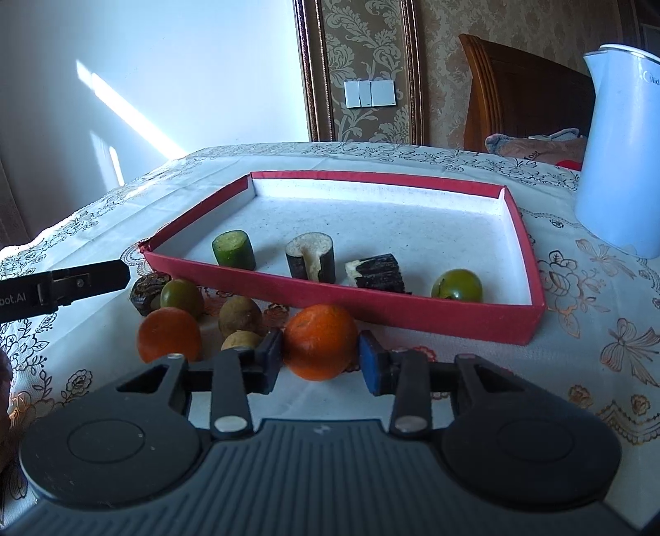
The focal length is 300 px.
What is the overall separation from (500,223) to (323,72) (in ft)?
2.569

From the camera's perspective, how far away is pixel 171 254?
0.285m

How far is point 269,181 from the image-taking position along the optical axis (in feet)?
1.260

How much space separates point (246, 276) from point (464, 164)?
0.417 meters

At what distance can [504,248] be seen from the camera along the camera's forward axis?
0.242 metres

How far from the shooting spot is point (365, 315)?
0.187 meters

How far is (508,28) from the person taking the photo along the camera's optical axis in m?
0.872

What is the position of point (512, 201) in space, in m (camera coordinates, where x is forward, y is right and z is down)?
(0.247, 0.182, -0.057)

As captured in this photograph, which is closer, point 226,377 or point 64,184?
point 226,377

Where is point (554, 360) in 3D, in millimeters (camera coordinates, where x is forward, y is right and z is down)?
(142, 145, 62)

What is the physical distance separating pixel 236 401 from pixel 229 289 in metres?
0.169

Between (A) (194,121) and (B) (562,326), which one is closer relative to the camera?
(B) (562,326)

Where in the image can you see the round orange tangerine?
(321, 347)

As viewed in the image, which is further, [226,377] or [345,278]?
[345,278]

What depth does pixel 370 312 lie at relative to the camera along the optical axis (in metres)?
0.183

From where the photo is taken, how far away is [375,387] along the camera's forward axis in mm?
96

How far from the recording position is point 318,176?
357mm

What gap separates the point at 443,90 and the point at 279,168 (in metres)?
0.864

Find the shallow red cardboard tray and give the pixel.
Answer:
(413, 307)
